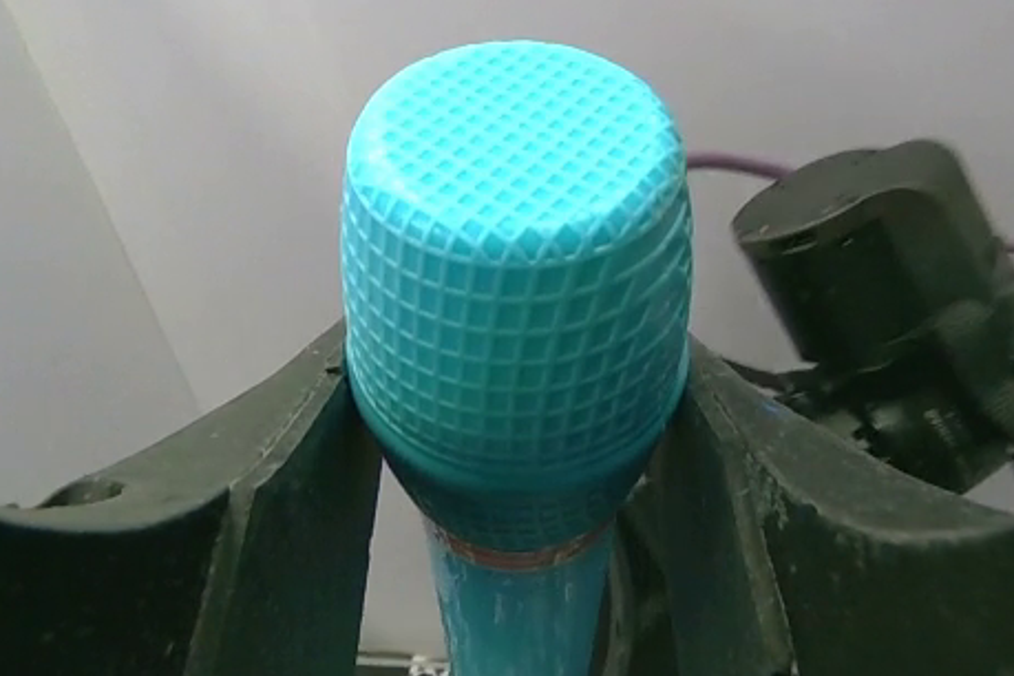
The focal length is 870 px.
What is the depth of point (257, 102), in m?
0.561
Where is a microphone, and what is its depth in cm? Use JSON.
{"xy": [518, 215], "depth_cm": 8.1}
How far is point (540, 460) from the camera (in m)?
0.098
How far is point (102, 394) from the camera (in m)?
0.650
